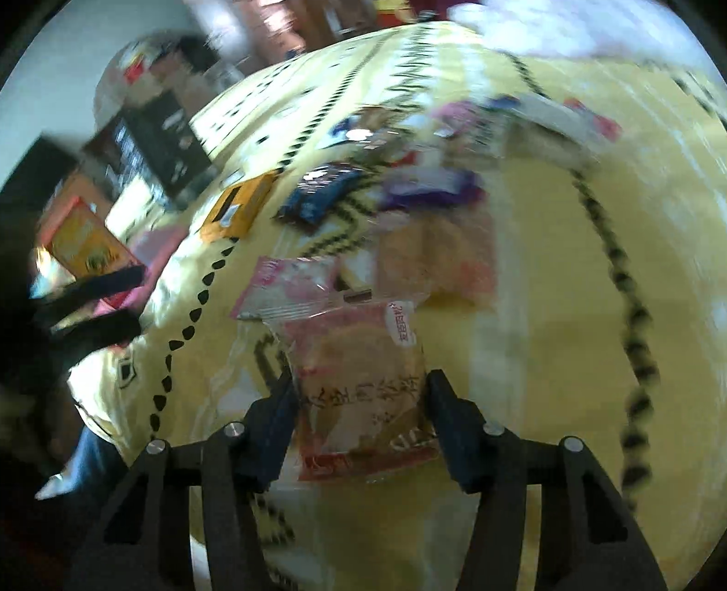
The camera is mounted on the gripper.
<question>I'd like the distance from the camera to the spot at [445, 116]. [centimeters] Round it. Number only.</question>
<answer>25</answer>
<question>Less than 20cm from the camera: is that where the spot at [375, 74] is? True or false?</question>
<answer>false</answer>
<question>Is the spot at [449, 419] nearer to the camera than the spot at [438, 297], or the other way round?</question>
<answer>spot at [449, 419]</answer>
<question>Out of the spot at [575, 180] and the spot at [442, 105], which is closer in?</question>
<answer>spot at [575, 180]</answer>
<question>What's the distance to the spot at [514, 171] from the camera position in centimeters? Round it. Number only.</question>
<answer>20</answer>
